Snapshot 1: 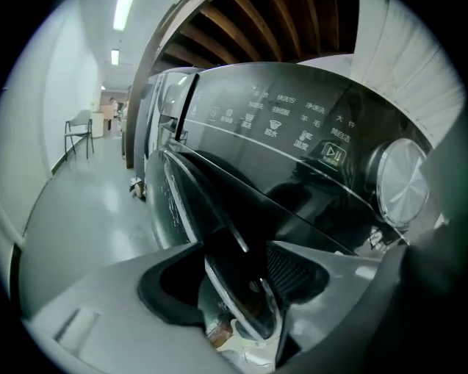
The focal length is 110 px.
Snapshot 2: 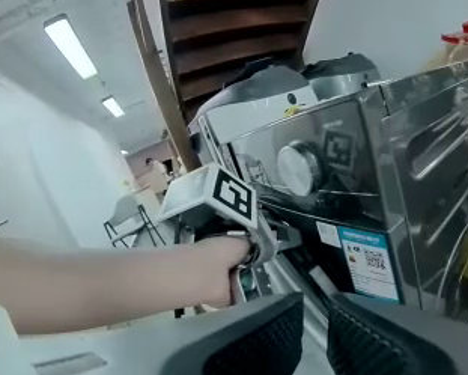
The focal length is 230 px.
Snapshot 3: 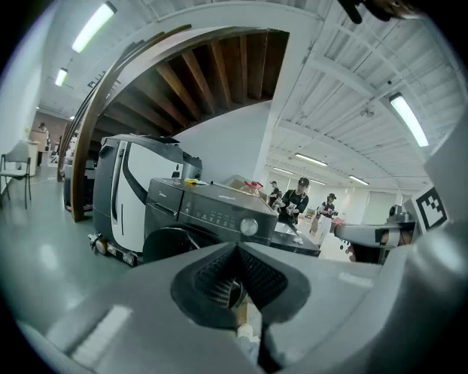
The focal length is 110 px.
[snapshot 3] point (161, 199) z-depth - 44.1 centimeters
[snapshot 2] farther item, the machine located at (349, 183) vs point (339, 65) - point (339, 65)
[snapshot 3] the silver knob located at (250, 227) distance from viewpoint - 38.9 centimeters
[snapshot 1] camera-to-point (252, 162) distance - 10.3 centimeters
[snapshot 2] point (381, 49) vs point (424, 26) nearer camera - point (424, 26)
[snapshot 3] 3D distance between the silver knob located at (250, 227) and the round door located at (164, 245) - 35.8 centimeters
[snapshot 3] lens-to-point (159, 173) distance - 67.8 centimeters
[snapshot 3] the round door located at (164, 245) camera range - 39.5 centimeters
